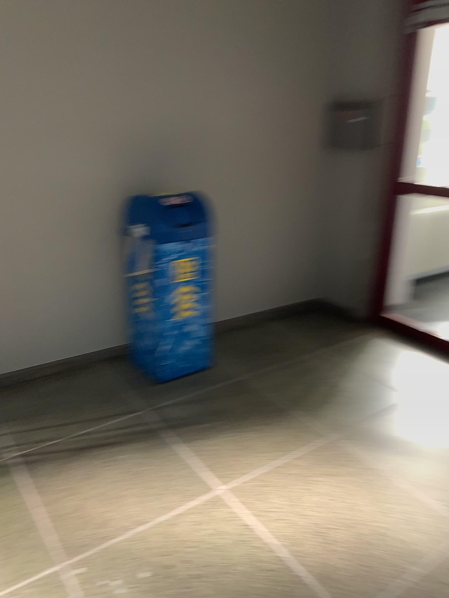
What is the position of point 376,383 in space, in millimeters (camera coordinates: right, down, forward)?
(900, 512, 2969)

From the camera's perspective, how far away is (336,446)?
2.39 meters

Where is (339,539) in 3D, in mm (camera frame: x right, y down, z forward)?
(422, 902, 1853)

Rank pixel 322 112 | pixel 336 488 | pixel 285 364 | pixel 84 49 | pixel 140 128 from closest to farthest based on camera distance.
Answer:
pixel 336 488 → pixel 84 49 → pixel 140 128 → pixel 285 364 → pixel 322 112

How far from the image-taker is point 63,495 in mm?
2051

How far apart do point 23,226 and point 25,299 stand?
41 centimetres

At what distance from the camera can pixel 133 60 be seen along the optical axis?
9.18 feet

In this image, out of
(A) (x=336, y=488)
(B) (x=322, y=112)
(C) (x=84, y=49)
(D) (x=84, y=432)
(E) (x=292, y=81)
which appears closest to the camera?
(A) (x=336, y=488)

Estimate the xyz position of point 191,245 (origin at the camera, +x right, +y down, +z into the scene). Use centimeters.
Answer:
(-19, -29, 276)

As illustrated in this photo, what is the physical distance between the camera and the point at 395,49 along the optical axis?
3.34 metres

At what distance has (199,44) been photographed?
2990 millimetres

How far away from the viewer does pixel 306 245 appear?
3975 millimetres

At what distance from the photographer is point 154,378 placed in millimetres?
2941

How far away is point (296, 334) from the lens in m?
3.65

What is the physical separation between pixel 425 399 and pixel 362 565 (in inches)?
50.3

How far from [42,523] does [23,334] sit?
4.15 feet

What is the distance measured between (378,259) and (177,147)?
1.71 meters

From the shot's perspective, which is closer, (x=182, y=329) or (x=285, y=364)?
(x=182, y=329)

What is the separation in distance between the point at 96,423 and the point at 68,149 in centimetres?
148

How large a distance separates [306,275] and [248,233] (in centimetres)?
74

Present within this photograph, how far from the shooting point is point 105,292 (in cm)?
311

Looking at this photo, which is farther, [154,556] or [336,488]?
[336,488]

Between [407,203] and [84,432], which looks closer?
[84,432]
